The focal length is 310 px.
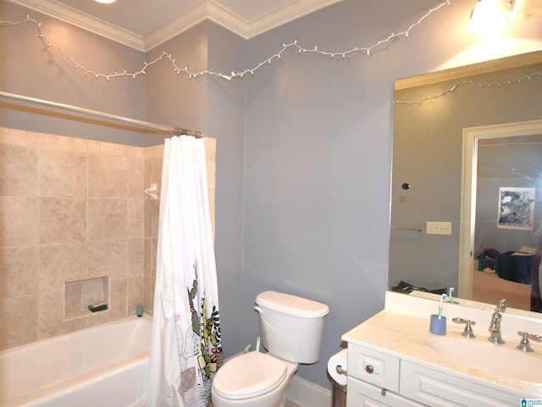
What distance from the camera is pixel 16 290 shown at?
6.55 ft

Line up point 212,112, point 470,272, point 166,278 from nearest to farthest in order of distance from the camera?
point 470,272 → point 166,278 → point 212,112

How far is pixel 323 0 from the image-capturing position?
202 centimetres

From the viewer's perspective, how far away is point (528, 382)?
1.06m

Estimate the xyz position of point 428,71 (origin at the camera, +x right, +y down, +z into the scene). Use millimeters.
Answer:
(850, -711, 1676)

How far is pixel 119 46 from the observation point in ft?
8.39

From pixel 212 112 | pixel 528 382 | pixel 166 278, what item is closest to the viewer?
pixel 528 382

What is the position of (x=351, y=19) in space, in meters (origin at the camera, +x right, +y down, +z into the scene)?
(0.50, -1.14, 1.94)

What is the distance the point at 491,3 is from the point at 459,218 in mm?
1006

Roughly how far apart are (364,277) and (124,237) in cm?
187

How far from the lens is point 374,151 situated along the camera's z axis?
1.85m

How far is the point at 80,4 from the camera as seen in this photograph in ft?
7.12

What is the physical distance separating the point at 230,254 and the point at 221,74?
1.36 metres

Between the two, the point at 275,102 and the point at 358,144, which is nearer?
the point at 358,144

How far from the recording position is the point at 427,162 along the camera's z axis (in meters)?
1.69

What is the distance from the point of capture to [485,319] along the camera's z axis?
4.87 ft

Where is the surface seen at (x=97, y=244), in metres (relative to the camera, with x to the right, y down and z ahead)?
(-1.32, 0.31, 2.37)

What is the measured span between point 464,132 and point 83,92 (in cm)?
259

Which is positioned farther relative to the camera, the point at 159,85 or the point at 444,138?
the point at 159,85

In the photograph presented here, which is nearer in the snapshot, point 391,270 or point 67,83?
point 391,270

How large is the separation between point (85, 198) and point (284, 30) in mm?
1897

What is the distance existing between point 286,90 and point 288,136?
335 mm

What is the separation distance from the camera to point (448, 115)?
64.2 inches
